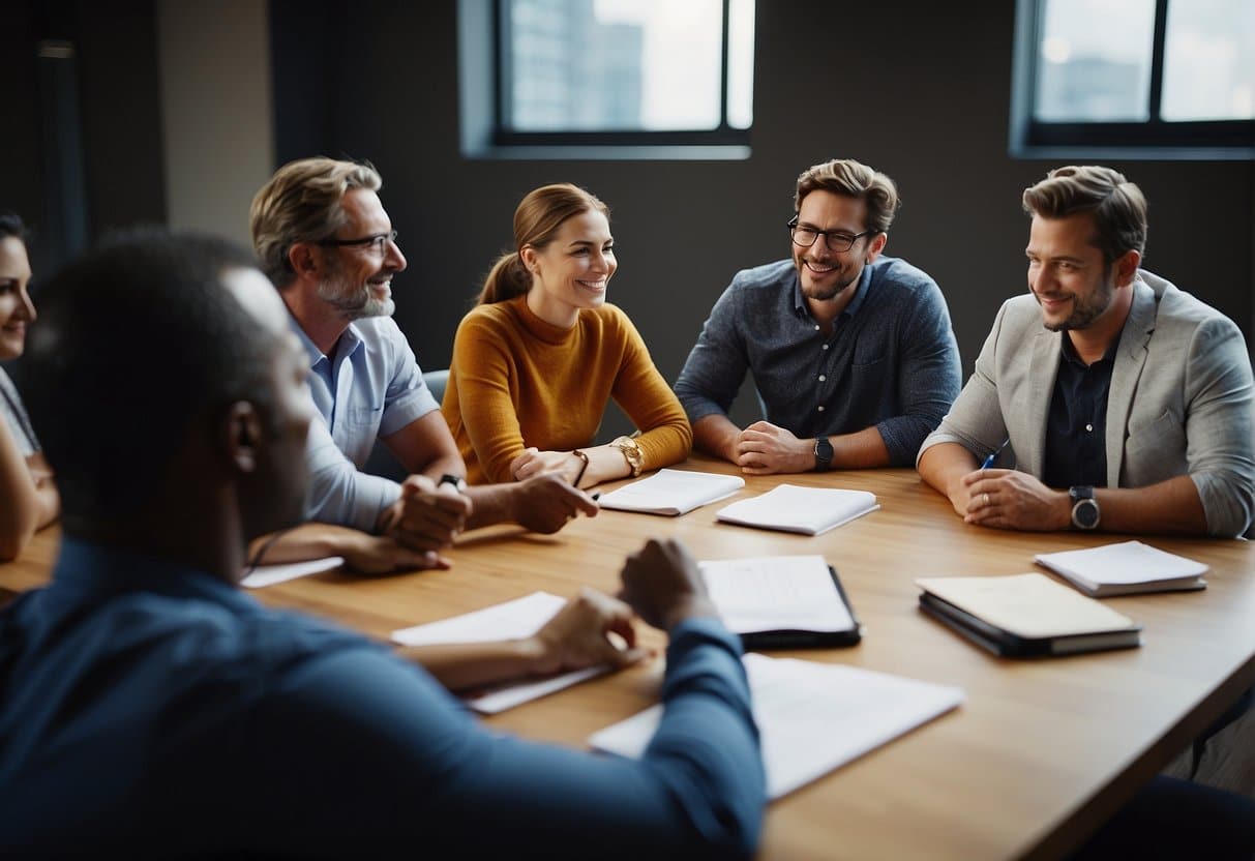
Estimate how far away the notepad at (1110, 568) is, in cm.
176.8
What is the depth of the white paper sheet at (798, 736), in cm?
122.9
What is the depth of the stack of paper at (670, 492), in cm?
228.7
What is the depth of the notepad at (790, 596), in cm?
155.8
